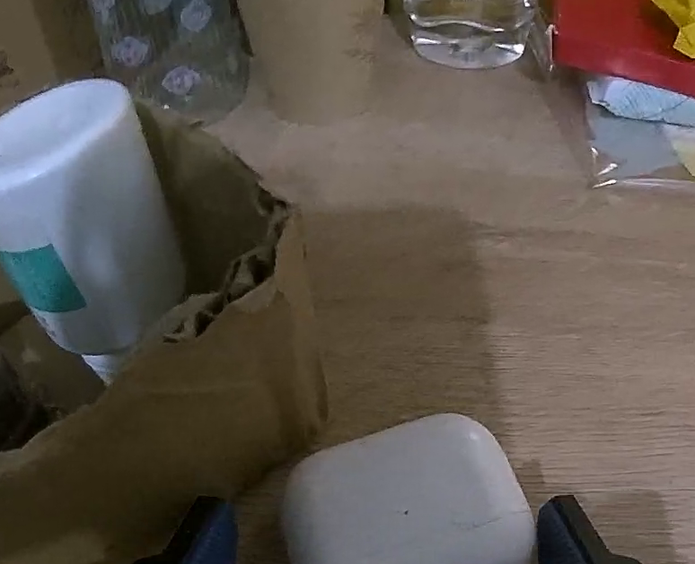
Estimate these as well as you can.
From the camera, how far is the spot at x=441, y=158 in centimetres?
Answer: Approximately 21.3 cm
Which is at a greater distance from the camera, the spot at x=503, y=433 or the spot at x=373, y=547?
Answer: The spot at x=503, y=433
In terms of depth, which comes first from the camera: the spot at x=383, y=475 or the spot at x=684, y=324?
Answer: The spot at x=383, y=475
